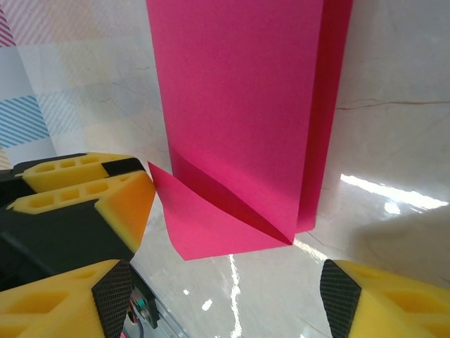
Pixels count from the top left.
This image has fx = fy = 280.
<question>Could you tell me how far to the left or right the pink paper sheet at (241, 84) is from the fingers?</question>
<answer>0.005 metres right</answer>
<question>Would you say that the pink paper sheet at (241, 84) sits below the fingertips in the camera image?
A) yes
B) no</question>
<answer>B) no</answer>
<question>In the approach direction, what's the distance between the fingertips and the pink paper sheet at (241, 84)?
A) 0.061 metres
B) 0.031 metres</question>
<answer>B) 0.031 metres</answer>
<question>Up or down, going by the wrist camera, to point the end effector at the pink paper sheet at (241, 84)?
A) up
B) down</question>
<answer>A) up</answer>
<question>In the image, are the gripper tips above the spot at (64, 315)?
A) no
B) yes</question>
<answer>B) yes</answer>
